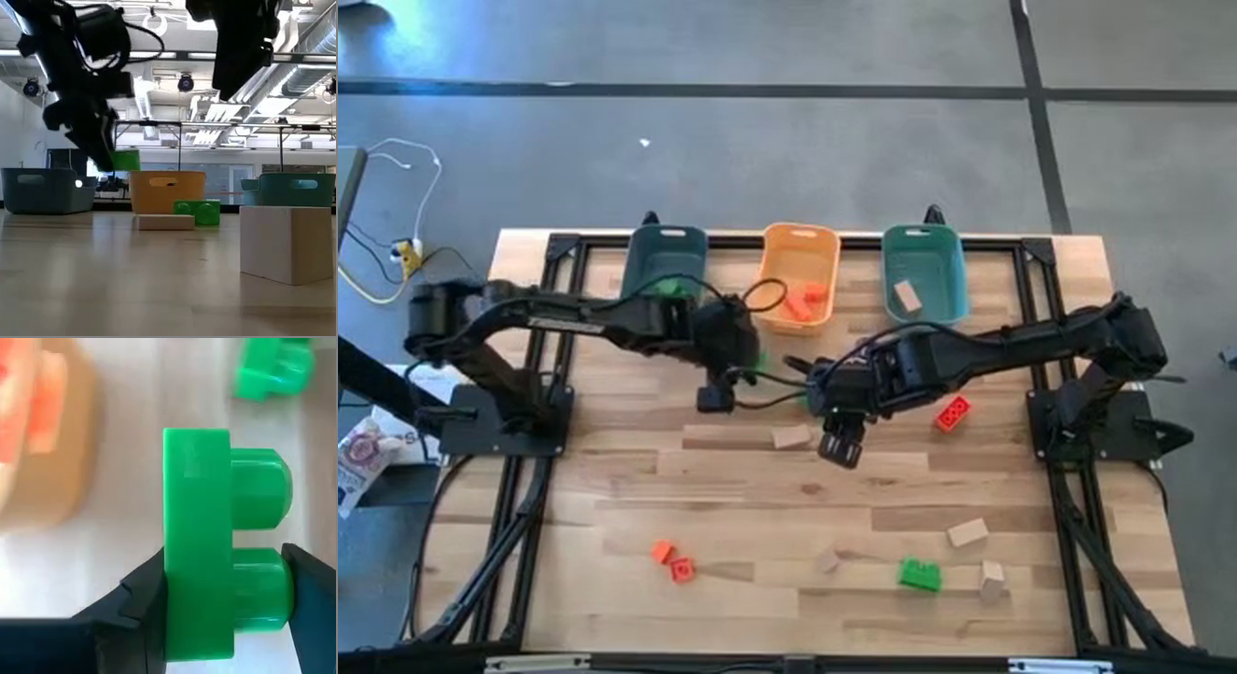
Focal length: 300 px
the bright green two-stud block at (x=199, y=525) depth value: 78 millimeters
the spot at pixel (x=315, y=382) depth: 172 millimeters
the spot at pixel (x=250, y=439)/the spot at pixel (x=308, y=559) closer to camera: the spot at pixel (x=308, y=559)
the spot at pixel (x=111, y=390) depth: 210 millimeters
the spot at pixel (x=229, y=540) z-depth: 77 millimeters
